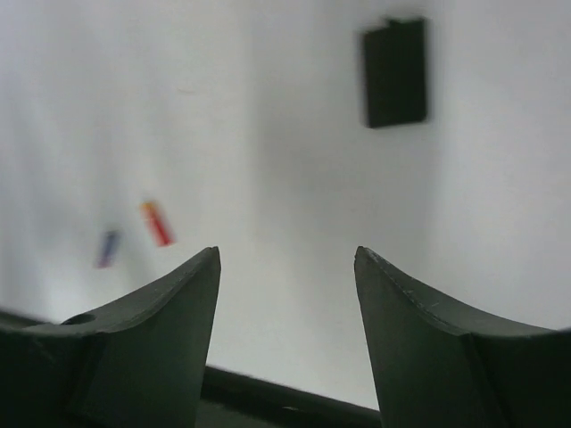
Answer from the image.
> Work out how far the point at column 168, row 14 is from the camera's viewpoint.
26.6 centimeters
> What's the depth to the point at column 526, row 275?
19.9 centimeters
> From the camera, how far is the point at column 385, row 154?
21.9 centimeters
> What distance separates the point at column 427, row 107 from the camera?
20.1 centimeters
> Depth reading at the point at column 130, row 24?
28.4 centimeters
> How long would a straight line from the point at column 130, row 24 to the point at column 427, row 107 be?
24.6 centimeters
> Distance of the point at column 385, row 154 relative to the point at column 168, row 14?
19.9 centimeters
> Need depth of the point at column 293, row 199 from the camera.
25.4 centimeters
